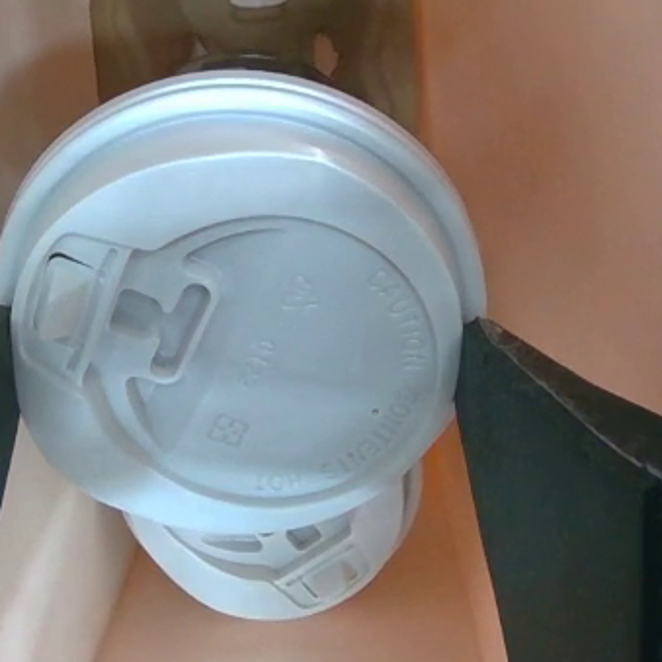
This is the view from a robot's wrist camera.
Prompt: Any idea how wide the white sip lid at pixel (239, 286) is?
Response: 7.7 cm

